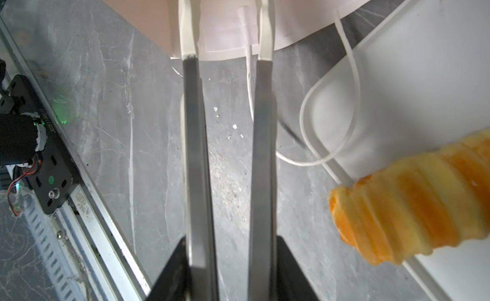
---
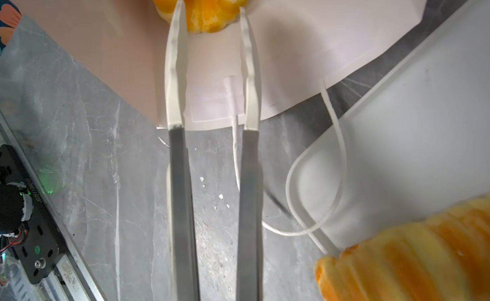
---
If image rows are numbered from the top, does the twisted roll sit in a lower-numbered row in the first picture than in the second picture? yes
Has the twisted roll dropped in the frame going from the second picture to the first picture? no
